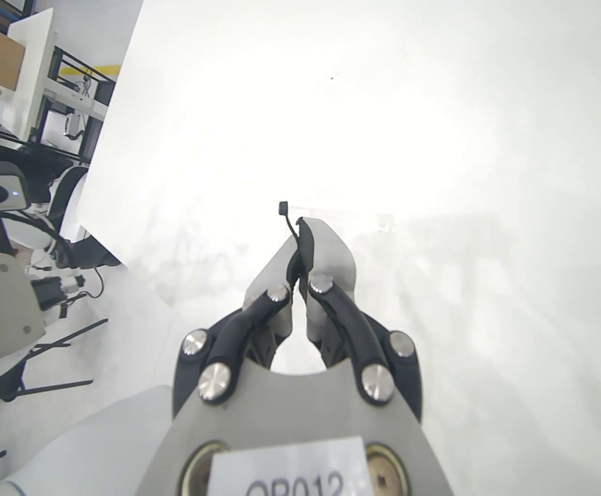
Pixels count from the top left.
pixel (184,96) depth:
36.0 centimeters.
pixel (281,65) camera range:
27.3 centimeters.
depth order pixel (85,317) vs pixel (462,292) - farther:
Pixel (85,317).
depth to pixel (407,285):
18.6 centimeters.
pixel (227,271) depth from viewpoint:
28.2 centimeters.
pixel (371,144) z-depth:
21.5 centimeters.
